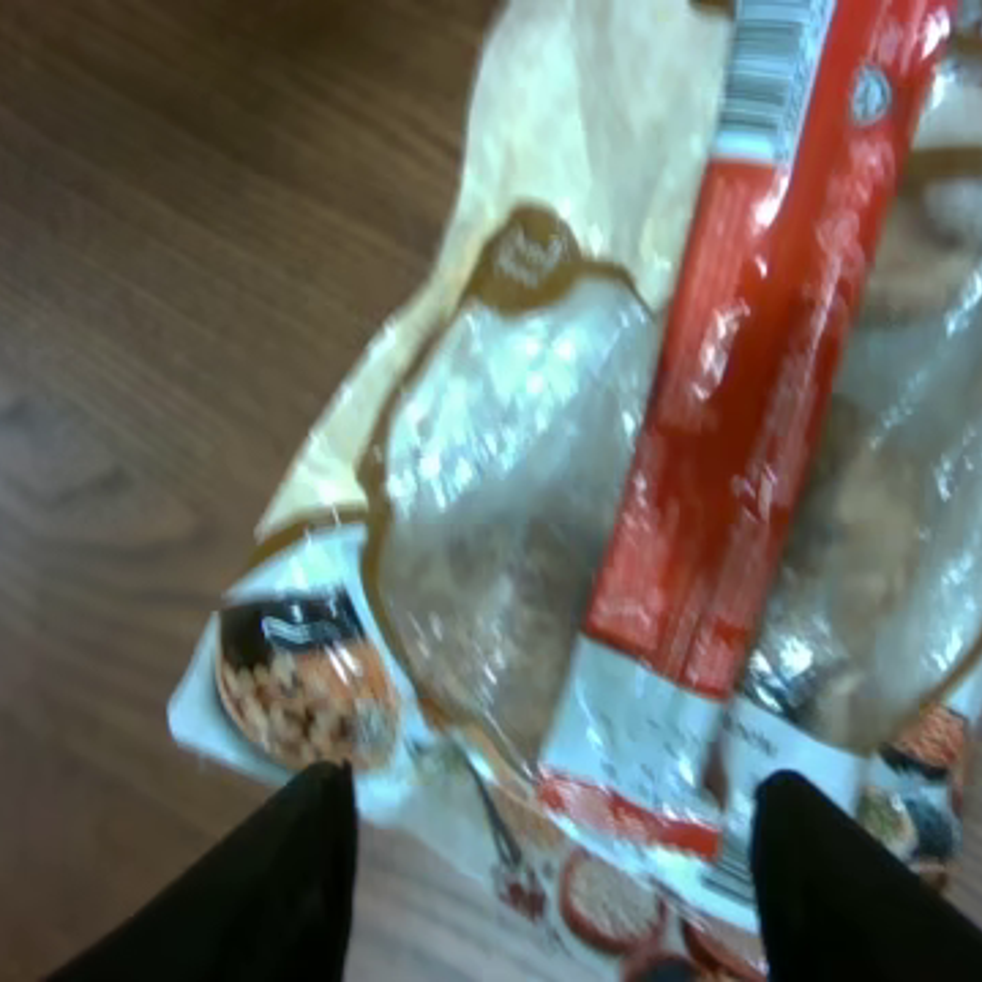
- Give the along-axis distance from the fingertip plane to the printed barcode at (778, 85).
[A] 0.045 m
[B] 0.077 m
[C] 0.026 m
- [B] 0.077 m
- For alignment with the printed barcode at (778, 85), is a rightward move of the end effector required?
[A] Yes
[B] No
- [A] Yes
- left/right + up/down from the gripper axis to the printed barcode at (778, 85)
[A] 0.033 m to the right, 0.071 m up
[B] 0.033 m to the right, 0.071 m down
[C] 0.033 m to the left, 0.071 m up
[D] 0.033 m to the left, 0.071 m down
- [A] 0.033 m to the right, 0.071 m up
